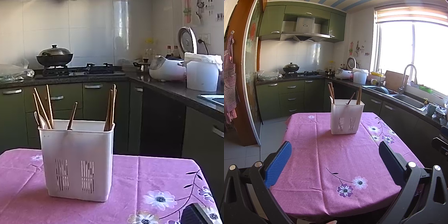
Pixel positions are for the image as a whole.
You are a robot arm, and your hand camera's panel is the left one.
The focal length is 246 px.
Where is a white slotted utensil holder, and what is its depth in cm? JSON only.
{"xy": [77, 160], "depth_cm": 47.1}
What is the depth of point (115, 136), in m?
2.134
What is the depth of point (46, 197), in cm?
52.5
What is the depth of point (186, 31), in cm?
153.9
